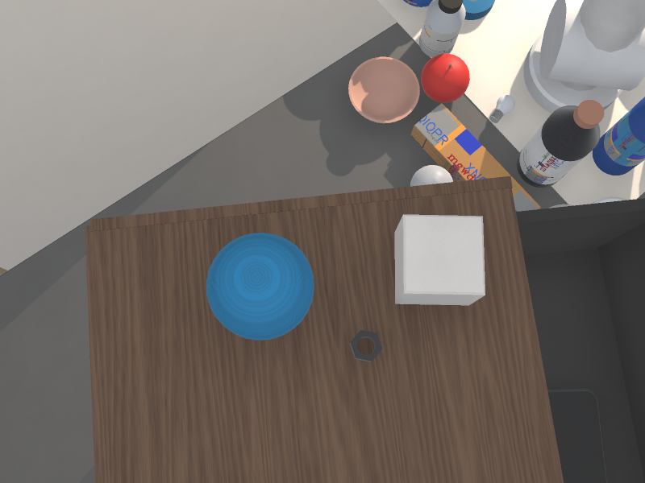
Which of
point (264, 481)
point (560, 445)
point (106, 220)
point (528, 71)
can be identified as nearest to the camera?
point (264, 481)

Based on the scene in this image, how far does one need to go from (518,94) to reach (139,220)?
718 millimetres

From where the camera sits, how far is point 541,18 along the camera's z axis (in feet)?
3.366

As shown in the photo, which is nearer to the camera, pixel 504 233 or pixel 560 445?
pixel 504 233

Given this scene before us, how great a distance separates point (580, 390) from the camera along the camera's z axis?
561mm

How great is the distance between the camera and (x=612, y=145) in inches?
36.16

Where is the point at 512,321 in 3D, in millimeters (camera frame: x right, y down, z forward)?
(110, 46, 413)

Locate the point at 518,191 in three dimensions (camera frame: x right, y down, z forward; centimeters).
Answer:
(25.6, -6.6, 93.1)

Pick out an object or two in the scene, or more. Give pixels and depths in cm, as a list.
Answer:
- bowl (384, 89): 99.5 cm

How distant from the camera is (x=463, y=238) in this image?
379 mm

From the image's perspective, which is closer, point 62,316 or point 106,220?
point 106,220

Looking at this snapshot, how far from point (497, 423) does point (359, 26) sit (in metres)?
1.469

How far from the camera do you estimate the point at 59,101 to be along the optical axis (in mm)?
1230

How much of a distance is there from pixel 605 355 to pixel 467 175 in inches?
15.88

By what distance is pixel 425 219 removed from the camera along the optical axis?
38.1 centimetres

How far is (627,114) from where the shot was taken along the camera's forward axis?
0.878m

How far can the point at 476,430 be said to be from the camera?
15.71 inches

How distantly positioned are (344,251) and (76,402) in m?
0.611
